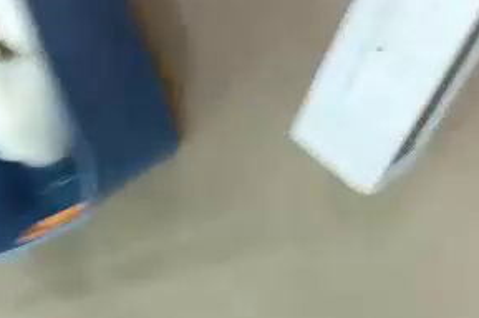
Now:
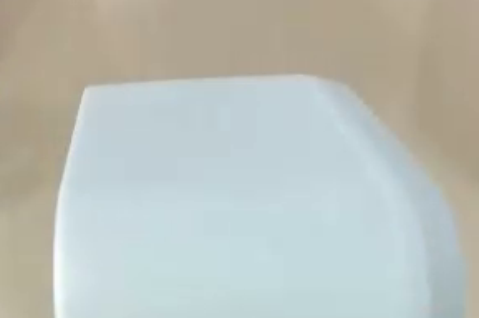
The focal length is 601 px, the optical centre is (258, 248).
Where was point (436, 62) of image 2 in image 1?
out of view
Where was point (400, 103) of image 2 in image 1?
out of view
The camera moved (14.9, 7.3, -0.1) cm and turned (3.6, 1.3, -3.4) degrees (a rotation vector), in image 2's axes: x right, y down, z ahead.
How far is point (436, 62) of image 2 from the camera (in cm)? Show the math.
In image 1: out of view, so can't triangulate
Depth by eye ≈ 24.8 cm
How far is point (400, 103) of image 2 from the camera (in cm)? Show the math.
In image 1: out of view, so can't triangulate
Depth by eye ≈ 26.5 cm
